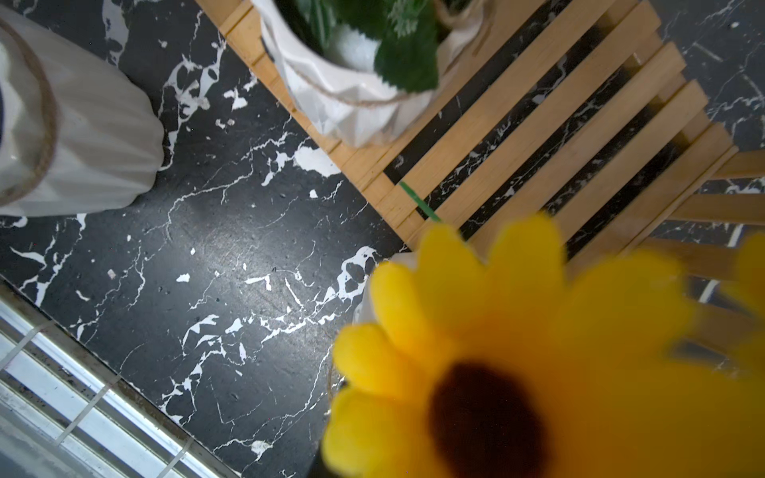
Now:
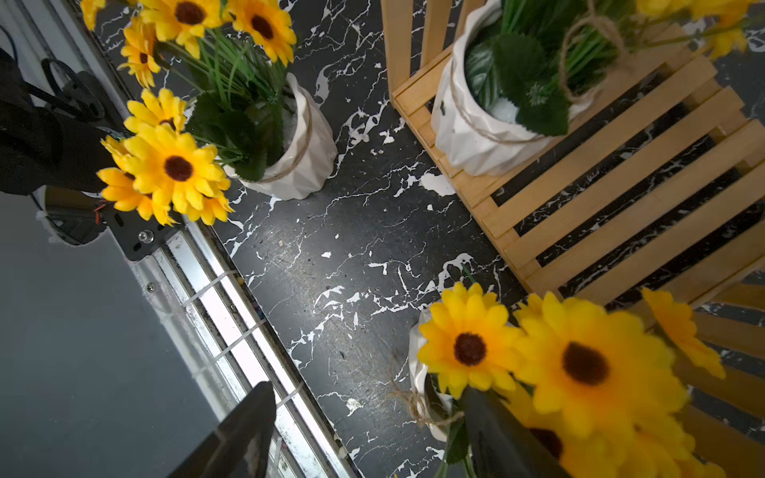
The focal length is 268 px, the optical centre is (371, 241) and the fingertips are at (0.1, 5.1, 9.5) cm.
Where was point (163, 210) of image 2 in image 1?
out of view
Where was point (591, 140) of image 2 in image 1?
[499, 81]
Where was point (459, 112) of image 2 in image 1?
[285, 54]
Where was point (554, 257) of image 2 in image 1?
[469, 233]
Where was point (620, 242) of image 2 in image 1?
[537, 207]
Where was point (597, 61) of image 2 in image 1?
out of view
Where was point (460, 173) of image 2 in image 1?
[340, 145]
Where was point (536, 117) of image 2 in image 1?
[403, 58]
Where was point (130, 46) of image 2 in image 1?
out of view
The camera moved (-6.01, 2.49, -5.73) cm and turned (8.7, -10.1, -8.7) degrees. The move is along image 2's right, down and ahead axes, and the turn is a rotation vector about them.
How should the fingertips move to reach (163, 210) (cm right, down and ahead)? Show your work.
In image 1: out of view, so can't triangulate
Depth: about 13.0 cm
Right of the camera = (x - centre x) * depth / focal length = (163 - 371) * 13.0 / 268 = -10.1 cm
Down from the camera = (y - centre y) * depth / focal length = (210 - 241) * 13.0 / 268 = -1.5 cm
From the fingertips = (right, down, depth) - fingertips = (-10.1, -1.5, 13.0) - (0.1, 5.1, 9.5) = (-10.2, -6.6, 3.5) cm
Between the fingers? no
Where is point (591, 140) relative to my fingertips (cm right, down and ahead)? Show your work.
In image 1: (499, 81)
Lens distortion: small, but non-square pixels can throw off triangulation
Depth: about 22.4 cm
Right of the camera: about 18.5 cm
Down from the camera: about -7.9 cm
From the fingertips = (right, down, depth) - fingertips = (18.5, -7.9, 22.4) - (0.1, 5.1, 9.5) = (18.4, -13.0, 12.9) cm
Between the fingers? no
